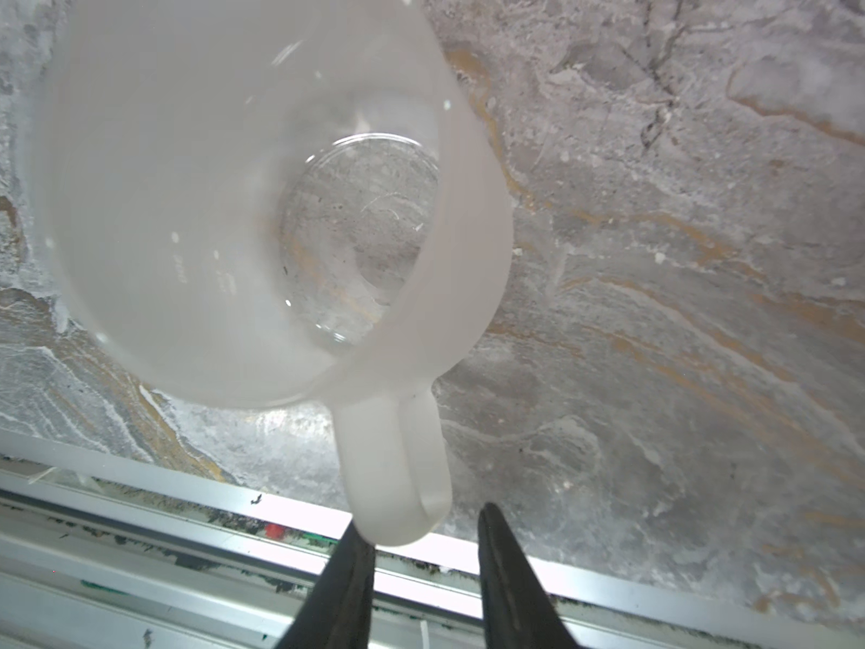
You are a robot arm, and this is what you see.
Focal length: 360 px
Q1. pointing at the frosted cup: required horizontal and vertical move
A) 6.0cm left, 5.8cm down
B) 6.0cm right, 5.8cm up
C) 6.0cm left, 5.8cm up
D) 6.0cm right, 5.8cm down
A1. C)

Q2. would 4cm of forward travel leave the gripper short of the frosted cup
A) No
B) Yes
A2. B)

